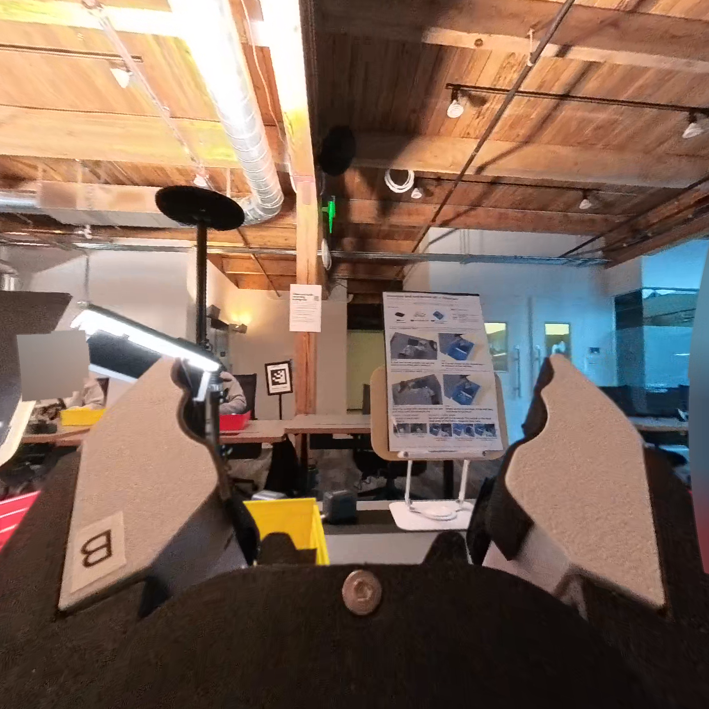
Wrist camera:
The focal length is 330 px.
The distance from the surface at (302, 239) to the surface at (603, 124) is 3.03 m.
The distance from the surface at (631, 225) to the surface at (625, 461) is 6.43 m.
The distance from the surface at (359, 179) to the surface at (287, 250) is 1.41 m.
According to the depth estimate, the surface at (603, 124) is 3.11 m from the camera.
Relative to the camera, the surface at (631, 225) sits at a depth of 4.75 m.
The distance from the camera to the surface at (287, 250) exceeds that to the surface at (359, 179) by 0.74 m.
